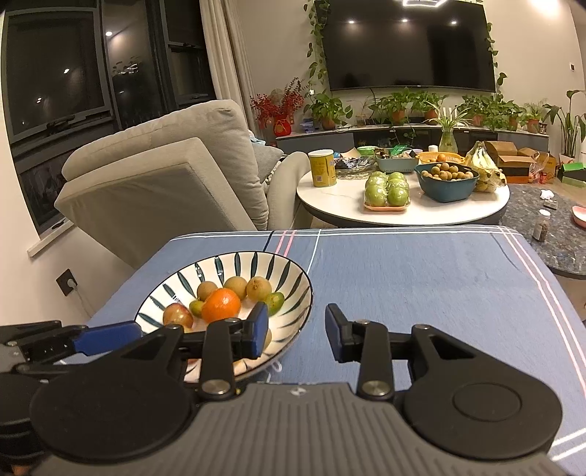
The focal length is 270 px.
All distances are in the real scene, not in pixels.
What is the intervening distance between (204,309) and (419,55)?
261.4cm

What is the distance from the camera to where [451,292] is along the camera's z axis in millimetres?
249

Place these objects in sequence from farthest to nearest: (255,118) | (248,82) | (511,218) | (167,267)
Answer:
(255,118) > (248,82) > (511,218) > (167,267)

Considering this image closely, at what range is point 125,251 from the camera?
776 millimetres

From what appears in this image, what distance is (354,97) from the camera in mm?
2205

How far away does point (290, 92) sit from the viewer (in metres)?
2.229

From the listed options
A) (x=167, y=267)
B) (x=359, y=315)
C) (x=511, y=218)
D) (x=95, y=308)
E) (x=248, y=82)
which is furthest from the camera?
(x=248, y=82)

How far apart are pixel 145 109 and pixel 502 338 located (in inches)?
78.67

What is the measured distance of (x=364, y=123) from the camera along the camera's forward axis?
2276 millimetres

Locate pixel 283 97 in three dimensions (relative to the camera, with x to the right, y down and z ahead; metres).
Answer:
(-0.117, -1.344, 2.267)

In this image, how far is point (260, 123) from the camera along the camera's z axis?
2.392m

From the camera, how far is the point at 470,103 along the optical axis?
186.4 centimetres

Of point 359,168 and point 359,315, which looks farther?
point 359,168

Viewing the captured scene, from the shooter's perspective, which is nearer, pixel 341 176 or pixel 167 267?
pixel 167 267

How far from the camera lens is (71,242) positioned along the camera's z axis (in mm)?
876

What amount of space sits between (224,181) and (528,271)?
576 millimetres

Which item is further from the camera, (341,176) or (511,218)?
(341,176)

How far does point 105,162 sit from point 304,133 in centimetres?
202.6

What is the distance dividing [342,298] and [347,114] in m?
2.330

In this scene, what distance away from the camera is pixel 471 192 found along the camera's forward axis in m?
0.665

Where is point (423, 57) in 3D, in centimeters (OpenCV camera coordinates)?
(113.3, -165.1, 180.2)

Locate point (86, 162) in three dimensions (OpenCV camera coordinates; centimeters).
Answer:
(-57.1, -22.2, 55.7)

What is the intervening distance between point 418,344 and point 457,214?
2.182 ft
